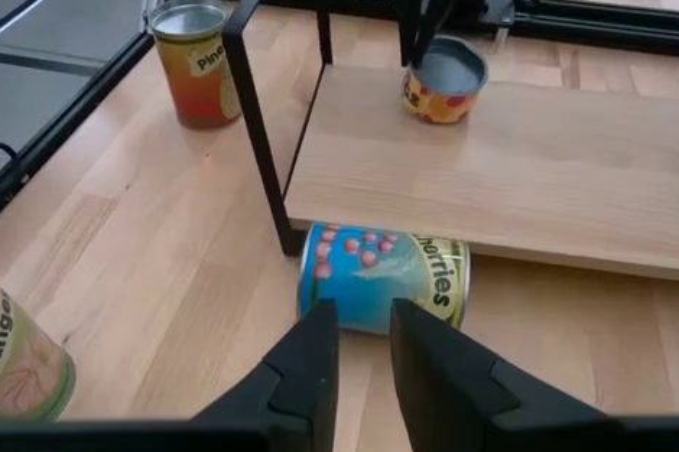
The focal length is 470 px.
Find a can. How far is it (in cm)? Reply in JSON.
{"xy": [366, 266], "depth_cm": 27.9}
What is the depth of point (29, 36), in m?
2.017
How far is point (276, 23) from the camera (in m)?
0.586
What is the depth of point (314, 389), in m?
0.064
